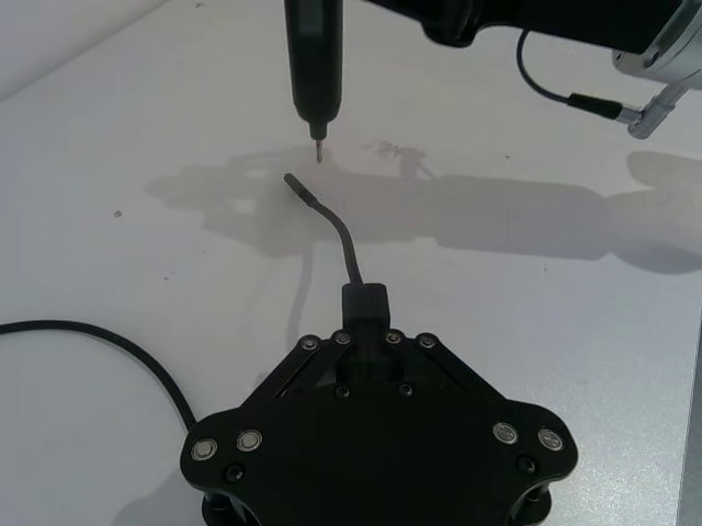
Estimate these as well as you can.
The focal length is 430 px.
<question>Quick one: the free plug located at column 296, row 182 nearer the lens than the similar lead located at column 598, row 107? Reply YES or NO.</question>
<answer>NO</answer>
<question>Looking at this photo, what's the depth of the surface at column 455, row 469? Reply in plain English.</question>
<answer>It's roughly 97 millimetres from the lens.</answer>
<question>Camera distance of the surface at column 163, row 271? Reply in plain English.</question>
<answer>Close to 267 millimetres.</answer>
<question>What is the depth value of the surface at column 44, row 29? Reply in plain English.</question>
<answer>Around 377 millimetres.</answer>
